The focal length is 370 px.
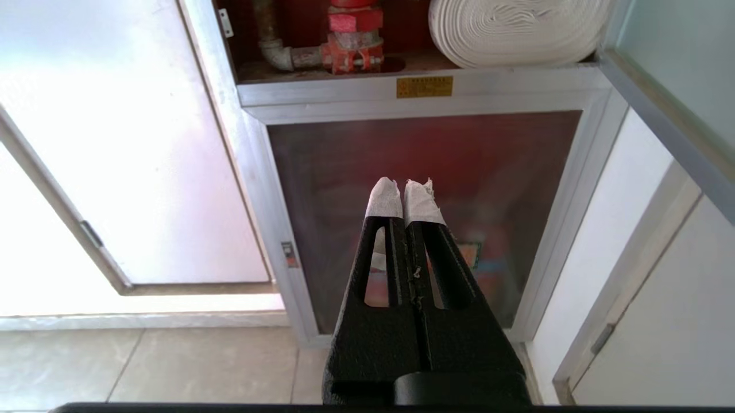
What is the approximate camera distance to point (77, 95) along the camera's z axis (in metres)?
0.867

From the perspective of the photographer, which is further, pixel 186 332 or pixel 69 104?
pixel 186 332

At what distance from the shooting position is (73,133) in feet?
3.046

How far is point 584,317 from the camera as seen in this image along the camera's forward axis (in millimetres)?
802

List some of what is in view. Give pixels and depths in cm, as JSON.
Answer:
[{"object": "valve", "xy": [351, 28], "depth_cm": 60.9}]

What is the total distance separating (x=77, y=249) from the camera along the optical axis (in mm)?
1152

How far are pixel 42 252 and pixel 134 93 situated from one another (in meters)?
0.701

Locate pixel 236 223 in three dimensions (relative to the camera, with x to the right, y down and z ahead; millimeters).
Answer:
(-397, 51, 1117)

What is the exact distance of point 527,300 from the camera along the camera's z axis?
98.1cm

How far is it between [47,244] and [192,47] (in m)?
0.834

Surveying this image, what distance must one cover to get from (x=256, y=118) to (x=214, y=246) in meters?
0.657

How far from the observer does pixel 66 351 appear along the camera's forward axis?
1.343 meters

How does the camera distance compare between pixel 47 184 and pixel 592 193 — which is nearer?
pixel 592 193

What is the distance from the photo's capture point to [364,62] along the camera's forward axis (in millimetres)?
636

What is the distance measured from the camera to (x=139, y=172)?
39.44 inches

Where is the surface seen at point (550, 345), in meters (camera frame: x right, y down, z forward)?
(0.481, 0.367, 0.983)

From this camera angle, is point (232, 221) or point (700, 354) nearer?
point (700, 354)

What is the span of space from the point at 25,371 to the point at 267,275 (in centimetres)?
92.0
